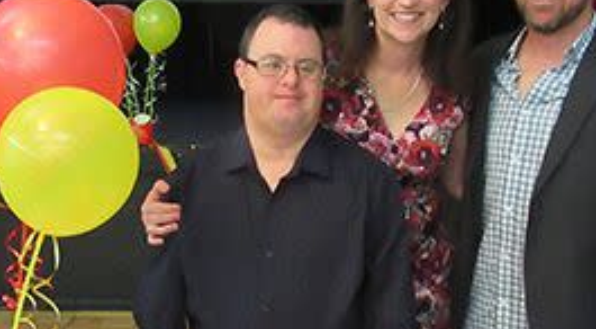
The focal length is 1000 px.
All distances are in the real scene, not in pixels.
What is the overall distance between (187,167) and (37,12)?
0.51 m

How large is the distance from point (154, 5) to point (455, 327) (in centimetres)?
235

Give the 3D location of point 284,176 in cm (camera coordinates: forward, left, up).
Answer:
(177, 2, -2)

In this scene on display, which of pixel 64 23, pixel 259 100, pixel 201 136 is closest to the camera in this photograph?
pixel 64 23

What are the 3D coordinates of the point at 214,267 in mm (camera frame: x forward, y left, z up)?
(1786, 148, -183)

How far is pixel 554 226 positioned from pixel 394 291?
0.37 metres

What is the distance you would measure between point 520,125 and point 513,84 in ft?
0.33

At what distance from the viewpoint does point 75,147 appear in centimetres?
124

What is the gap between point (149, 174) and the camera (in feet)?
15.0

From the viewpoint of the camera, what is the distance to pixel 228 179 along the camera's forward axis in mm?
1800

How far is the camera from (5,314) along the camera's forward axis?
4.79m

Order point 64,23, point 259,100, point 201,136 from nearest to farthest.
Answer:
point 64,23, point 259,100, point 201,136

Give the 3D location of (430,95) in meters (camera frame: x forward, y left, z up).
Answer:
(2.06, -0.27, 0.14)

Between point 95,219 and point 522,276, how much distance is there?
3.15ft

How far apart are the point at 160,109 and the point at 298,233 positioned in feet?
13.4

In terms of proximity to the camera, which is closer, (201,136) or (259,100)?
(259,100)

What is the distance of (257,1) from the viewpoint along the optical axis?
18.0ft

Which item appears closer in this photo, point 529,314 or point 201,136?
point 529,314

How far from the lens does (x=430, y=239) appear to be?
6.65 ft

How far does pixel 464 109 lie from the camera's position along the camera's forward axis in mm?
2072

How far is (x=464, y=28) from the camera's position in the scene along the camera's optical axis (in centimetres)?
209

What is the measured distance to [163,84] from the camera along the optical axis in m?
5.55
